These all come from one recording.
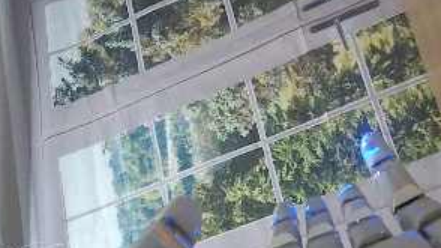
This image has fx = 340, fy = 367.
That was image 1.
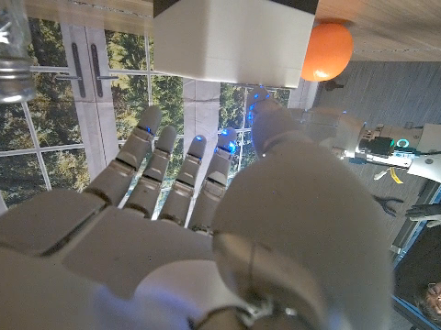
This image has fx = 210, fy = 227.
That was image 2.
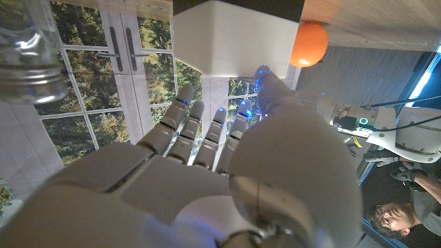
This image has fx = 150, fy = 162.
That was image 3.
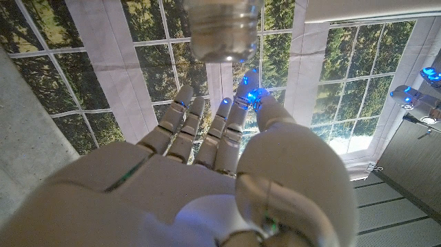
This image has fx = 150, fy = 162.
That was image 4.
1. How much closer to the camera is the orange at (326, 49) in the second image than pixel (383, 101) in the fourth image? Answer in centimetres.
44.8 centimeters
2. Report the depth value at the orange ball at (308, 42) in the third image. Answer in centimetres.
28.1 centimeters
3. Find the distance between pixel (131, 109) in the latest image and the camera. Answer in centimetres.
61.0 centimeters
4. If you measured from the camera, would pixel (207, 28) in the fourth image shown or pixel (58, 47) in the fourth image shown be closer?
pixel (207, 28) in the fourth image shown
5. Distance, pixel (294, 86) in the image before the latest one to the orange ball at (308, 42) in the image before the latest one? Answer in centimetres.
76.7 centimeters
